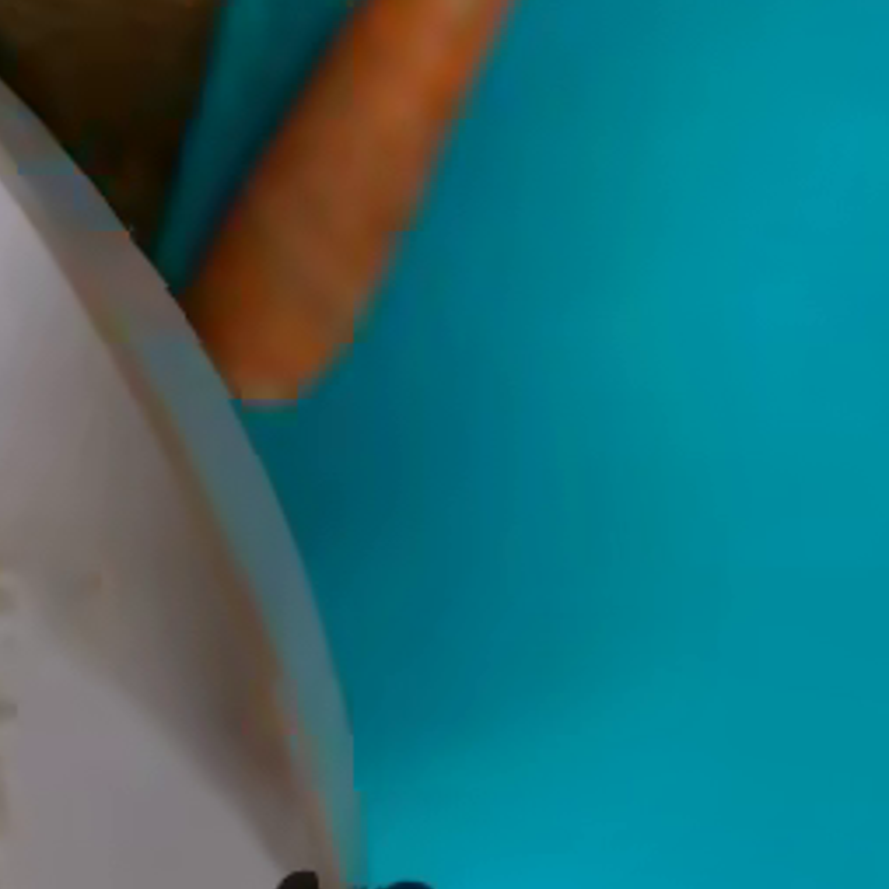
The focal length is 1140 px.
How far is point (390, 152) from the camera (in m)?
0.181
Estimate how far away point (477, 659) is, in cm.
22.6
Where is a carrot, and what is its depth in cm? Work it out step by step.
Pixel: (334, 190)
Opposite edges: (301, 98), (433, 164)
Size in pixels = √((433 − 301)² + (164 − 98)²) = 148 px
Physical size ≈ 2.3 cm
Distance = focal length × physical size ÷ size in pixels = 1140 × 2.3 ÷ 148 = 17.7 cm
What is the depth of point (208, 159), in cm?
19.3
